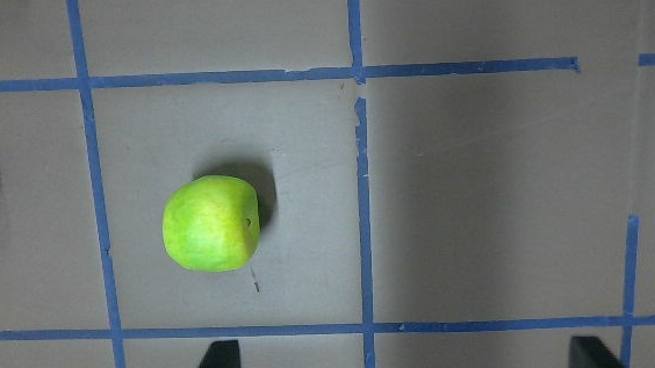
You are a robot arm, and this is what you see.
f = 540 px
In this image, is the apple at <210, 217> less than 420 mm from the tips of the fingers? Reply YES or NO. YES
